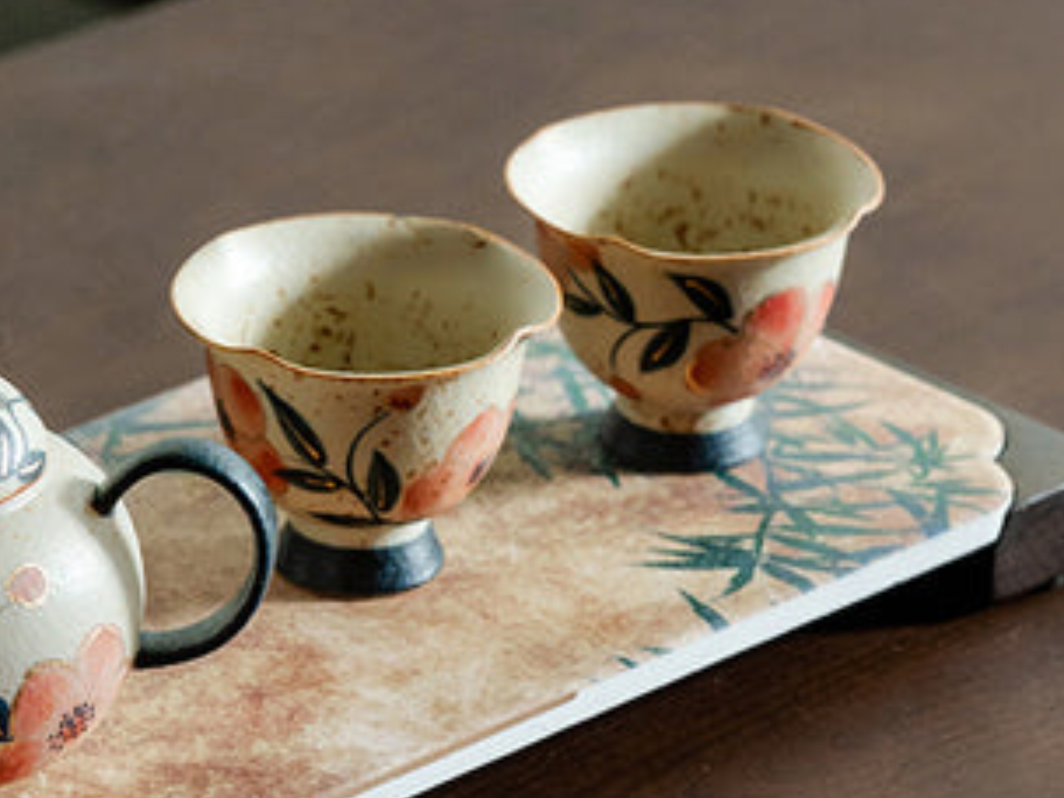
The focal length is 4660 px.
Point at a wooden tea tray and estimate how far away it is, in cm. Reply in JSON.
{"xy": [218, 729], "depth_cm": 86.7}
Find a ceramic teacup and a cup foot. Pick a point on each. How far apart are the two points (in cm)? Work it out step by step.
Ceramic teacup: at (365, 376), depth ≈ 87.7 cm
Cup foot: at (358, 565), depth ≈ 90.8 cm
Gap in the image plane ≈ 3.6 cm
Depth gap = 90.8 - 87.7 = 3.1 cm
Distance = √(gap in the image plane² + depth gap²) = √(3.6² + 3.1²) = 4.8 cm
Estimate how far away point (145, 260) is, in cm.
110.4
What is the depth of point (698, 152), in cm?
97.0
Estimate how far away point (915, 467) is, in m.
0.951
